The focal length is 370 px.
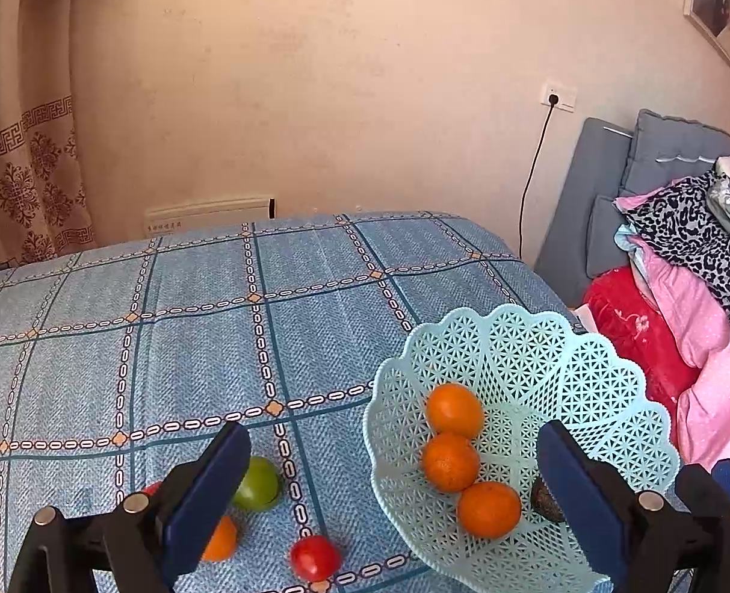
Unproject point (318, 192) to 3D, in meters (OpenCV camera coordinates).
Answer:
(-0.145, -0.321, 1.114)

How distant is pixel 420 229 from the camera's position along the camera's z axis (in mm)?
481

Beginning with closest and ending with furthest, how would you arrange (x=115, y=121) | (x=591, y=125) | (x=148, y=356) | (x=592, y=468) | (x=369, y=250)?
(x=592, y=468)
(x=148, y=356)
(x=369, y=250)
(x=115, y=121)
(x=591, y=125)

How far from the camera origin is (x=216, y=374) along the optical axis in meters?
0.272

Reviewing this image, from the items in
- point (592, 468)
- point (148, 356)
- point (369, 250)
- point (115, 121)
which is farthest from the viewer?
point (115, 121)

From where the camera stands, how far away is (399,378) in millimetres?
241

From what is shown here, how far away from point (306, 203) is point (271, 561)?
1.055 metres

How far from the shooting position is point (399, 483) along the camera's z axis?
194mm

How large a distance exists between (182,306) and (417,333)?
0.748 ft

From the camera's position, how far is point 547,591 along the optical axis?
124mm

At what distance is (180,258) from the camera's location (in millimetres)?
391

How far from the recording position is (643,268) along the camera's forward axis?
3.460 ft

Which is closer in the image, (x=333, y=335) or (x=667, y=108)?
(x=333, y=335)

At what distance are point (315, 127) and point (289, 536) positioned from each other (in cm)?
101.8

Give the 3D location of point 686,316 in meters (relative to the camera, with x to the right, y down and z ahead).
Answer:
(1.045, 0.044, 0.869)

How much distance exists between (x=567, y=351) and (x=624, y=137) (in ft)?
4.536

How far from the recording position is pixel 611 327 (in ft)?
3.712

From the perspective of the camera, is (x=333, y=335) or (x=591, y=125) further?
(x=591, y=125)

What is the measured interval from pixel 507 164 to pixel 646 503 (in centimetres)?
135.0

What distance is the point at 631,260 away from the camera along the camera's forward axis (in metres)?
1.125

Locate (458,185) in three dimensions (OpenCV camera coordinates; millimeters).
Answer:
(319, -391, 1223)

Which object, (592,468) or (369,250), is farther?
(369,250)

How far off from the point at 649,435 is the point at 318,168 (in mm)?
1053
